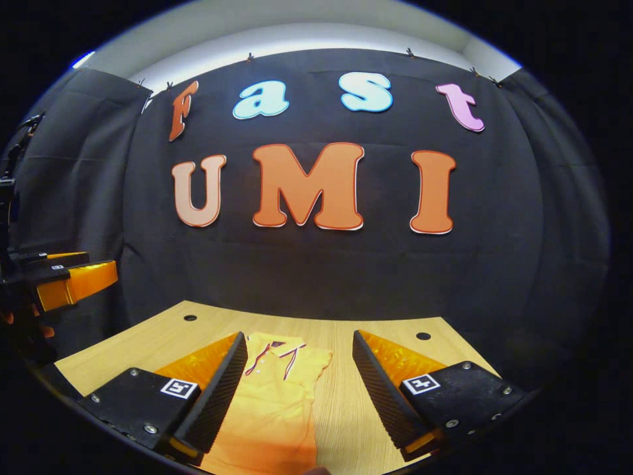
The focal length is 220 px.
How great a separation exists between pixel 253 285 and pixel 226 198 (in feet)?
1.23

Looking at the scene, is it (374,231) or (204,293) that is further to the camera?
(204,293)

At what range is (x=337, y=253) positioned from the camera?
670mm

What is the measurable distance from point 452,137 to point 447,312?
2.346 feet

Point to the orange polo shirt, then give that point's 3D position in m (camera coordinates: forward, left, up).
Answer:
(273, 402), at (0.248, 0.062, -0.316)

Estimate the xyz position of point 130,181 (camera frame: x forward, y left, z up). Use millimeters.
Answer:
(650, 824, 300)

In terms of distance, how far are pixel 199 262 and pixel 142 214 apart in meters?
0.37

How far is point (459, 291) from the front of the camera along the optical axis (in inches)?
25.11

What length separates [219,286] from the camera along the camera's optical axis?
0.76 meters

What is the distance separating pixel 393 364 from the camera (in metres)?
0.09

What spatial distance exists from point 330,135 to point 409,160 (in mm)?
263

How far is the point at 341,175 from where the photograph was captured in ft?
2.03

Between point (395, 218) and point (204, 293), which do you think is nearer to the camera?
point (395, 218)

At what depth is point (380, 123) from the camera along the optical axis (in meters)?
0.58

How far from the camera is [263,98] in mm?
606

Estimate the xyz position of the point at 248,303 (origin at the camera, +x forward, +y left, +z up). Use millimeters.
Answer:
(752, 257, -288)

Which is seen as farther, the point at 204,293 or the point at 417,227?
the point at 204,293

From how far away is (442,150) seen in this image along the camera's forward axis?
1.839 feet
